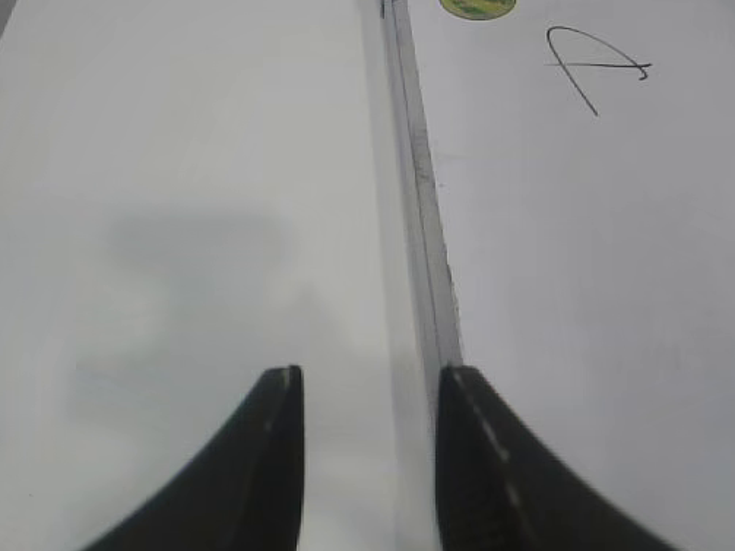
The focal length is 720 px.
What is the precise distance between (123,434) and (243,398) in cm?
5.7

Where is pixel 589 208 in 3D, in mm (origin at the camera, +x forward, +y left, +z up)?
(406, -125, 38)

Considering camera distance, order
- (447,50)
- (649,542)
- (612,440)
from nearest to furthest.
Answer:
1. (649,542)
2. (612,440)
3. (447,50)

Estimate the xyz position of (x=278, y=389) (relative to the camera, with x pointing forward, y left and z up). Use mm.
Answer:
(106, 13, -17)

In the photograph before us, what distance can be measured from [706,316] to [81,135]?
1.247 ft

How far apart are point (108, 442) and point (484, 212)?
22.8 centimetres

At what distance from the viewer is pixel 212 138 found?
45.3cm

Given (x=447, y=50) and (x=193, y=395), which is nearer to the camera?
(x=193, y=395)

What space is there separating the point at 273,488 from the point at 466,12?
1.566 feet

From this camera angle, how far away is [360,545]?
12.42 inches

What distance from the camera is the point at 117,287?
0.389m

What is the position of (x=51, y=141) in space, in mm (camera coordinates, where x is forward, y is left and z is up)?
(452, 201, 86)

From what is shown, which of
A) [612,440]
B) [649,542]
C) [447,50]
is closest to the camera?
[649,542]

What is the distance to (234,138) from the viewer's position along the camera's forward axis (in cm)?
45.3

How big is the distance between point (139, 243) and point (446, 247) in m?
0.173

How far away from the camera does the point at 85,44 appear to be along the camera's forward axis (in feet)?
1.662

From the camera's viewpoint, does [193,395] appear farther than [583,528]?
Yes

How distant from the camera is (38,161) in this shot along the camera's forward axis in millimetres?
442

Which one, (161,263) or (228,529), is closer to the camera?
(228,529)

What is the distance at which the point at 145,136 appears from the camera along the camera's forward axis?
1.489 feet

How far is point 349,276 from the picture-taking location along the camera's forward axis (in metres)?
0.392

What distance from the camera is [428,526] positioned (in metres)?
0.319

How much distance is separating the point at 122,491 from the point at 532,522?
292mm
